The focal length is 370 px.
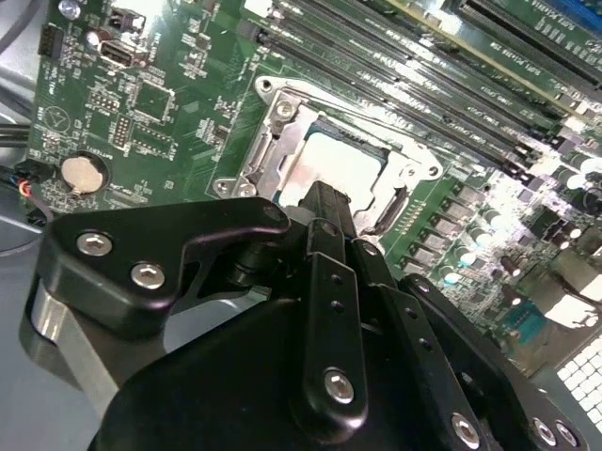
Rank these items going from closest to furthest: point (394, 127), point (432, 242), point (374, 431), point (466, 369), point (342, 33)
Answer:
1. point (374, 431)
2. point (466, 369)
3. point (342, 33)
4. point (394, 127)
5. point (432, 242)

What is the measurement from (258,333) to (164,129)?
0.141 meters

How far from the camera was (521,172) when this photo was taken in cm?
18.0

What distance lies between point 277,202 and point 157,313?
0.433ft

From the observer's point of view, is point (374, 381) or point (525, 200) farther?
point (525, 200)

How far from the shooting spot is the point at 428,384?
0.237ft

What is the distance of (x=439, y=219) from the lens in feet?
0.663

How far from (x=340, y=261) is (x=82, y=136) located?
0.153 meters

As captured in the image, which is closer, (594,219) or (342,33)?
(342,33)

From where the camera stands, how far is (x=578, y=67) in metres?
0.164

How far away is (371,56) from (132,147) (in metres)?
0.125

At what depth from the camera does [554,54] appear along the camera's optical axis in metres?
0.163

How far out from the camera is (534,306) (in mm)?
231

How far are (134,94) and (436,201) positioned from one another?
163 millimetres

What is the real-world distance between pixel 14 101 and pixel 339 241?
19.0 centimetres

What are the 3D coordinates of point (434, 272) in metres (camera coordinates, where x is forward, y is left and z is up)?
(0.225, -0.081, -0.029)

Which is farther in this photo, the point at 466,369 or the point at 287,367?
the point at 466,369

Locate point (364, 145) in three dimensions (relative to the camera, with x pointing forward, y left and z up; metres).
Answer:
(0.185, -0.032, 0.039)

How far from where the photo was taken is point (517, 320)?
9.32 inches

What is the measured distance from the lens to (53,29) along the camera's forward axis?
0.159 meters

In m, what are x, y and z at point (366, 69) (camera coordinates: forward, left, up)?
(0.169, -0.030, 0.071)

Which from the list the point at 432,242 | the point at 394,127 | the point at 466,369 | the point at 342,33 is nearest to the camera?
the point at 466,369

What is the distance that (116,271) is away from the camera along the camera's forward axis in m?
0.067
